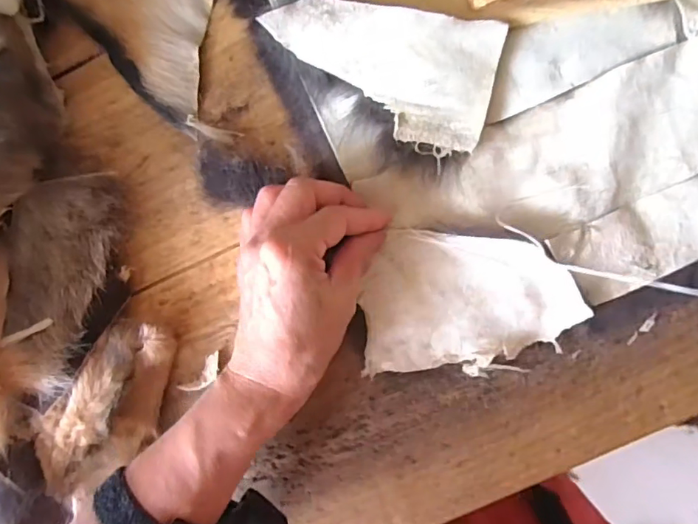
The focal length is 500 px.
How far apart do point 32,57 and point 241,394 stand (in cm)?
27.5

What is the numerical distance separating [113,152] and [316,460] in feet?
0.840

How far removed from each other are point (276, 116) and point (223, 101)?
40 millimetres

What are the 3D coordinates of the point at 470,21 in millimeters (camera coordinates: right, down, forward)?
(73, -148, 317)

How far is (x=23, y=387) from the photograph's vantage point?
0.944 feet

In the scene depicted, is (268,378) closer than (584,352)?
Yes

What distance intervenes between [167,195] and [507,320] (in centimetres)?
23.9

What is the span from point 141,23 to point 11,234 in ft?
0.570

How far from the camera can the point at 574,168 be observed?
1.054ft

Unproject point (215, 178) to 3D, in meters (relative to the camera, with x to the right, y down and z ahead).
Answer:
(-0.088, -0.055, 0.320)

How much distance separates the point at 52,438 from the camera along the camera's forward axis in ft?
0.987

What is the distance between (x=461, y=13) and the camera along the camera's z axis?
324mm

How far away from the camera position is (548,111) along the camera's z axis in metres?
0.327

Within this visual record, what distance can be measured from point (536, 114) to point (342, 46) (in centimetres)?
12.8

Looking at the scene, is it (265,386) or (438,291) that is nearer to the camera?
(265,386)

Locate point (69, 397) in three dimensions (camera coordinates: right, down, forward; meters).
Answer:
(-0.174, 0.085, 0.297)

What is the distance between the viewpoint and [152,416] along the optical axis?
32.5 centimetres

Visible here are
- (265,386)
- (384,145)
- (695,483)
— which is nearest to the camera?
(265,386)

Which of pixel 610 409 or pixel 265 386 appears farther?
pixel 610 409

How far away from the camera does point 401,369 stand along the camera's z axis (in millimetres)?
328

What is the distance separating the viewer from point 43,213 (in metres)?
0.327

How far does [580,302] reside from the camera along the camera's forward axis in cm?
31.1

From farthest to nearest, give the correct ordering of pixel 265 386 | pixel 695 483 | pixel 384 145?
pixel 695 483
pixel 384 145
pixel 265 386
